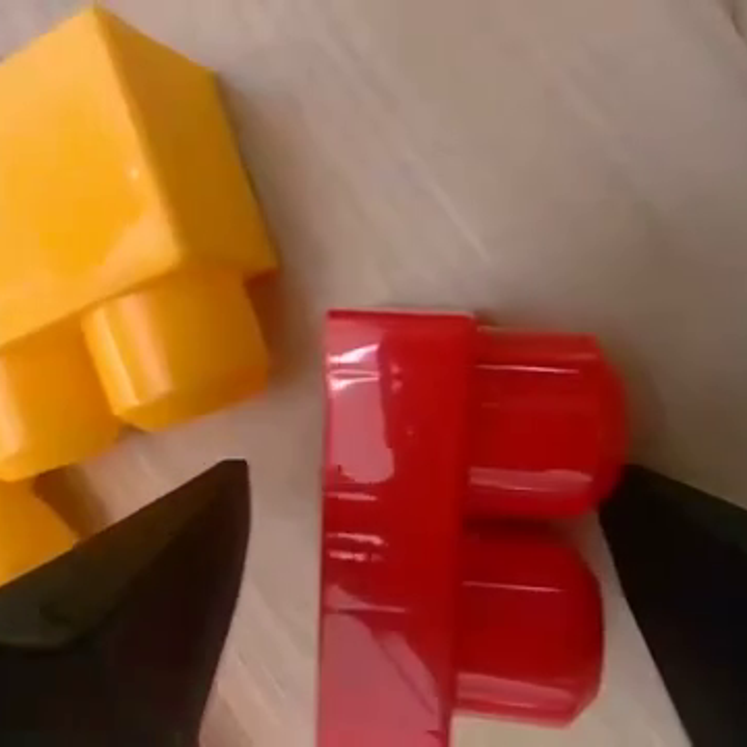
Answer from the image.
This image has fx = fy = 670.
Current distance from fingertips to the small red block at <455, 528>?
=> Approximately 2.3 centimetres
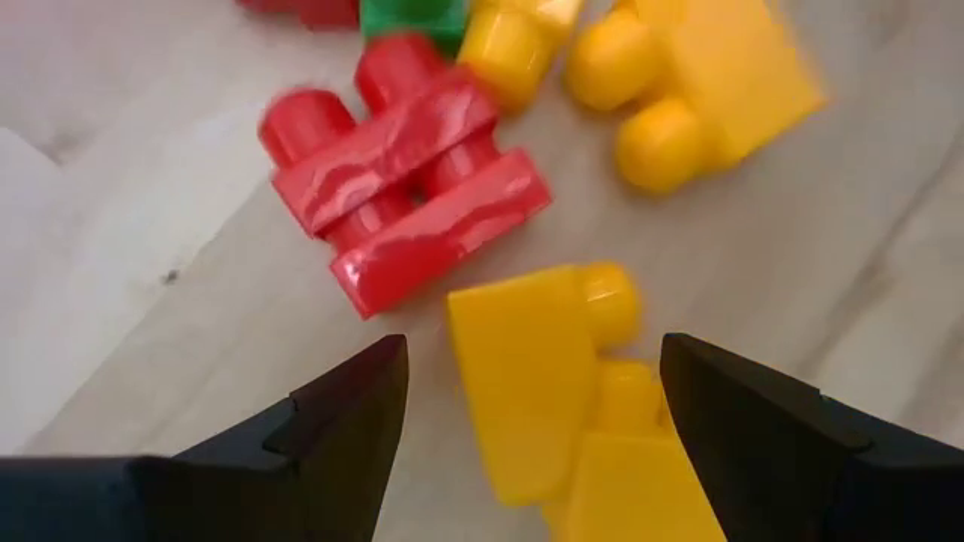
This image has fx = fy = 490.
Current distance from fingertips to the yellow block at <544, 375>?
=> Approximately 2.5 centimetres
